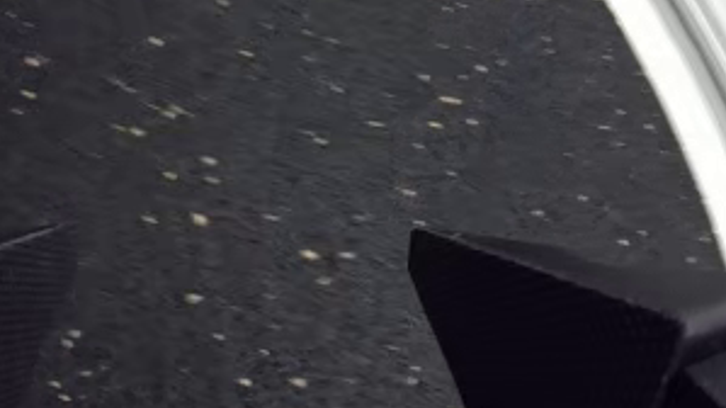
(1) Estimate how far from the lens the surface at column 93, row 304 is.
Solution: Approximately 24.9 cm
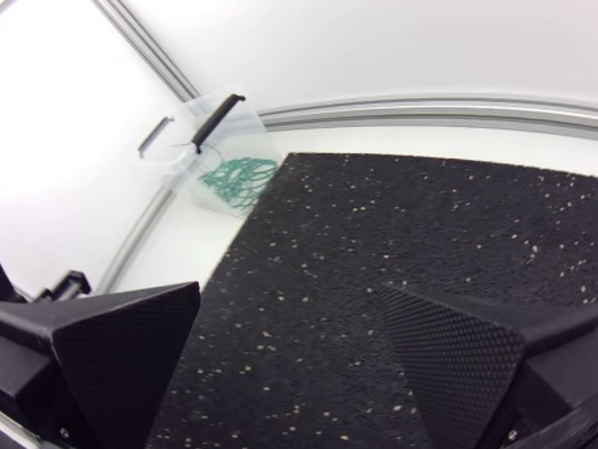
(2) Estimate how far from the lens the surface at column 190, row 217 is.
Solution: Approximately 64.7 cm
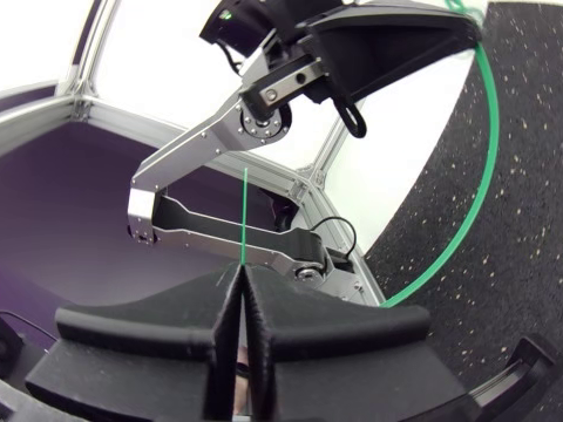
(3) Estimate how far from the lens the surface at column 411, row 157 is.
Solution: Approximately 47.6 cm
